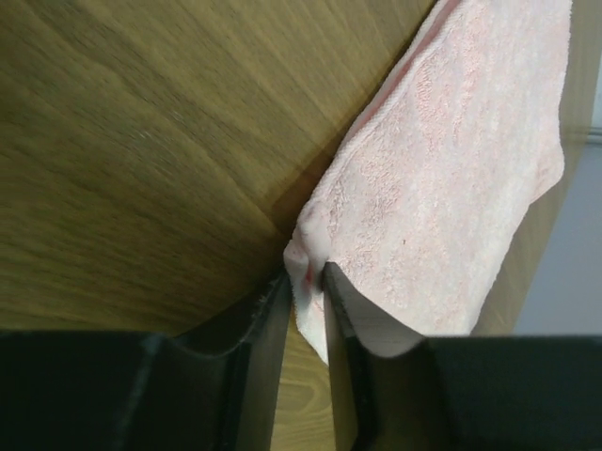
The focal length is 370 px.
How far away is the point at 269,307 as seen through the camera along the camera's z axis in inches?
3.89

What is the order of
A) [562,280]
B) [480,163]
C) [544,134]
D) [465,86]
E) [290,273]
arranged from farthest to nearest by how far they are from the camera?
[562,280] → [544,134] → [480,163] → [465,86] → [290,273]

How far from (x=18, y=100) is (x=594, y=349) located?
0.11 meters

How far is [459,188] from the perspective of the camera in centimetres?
25.5

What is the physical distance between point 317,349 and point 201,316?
0.241ft

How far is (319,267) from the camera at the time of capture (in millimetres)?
155

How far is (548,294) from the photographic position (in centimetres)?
68.9

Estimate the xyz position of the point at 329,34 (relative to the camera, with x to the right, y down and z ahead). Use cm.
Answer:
(1.1, -7.2, 14.0)

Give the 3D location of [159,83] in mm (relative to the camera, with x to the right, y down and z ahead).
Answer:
(-39, -38, 100)

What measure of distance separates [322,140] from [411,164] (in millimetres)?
68

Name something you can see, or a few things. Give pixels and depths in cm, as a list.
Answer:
- pink towel [451,188]: 24.6 cm

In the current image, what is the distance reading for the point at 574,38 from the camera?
15.80 inches

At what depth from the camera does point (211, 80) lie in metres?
0.11

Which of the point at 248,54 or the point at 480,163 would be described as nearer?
the point at 248,54

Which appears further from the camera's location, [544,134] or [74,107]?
[544,134]

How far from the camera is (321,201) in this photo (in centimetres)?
15.5

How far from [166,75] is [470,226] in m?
0.27

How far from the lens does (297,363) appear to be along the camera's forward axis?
0.18 m
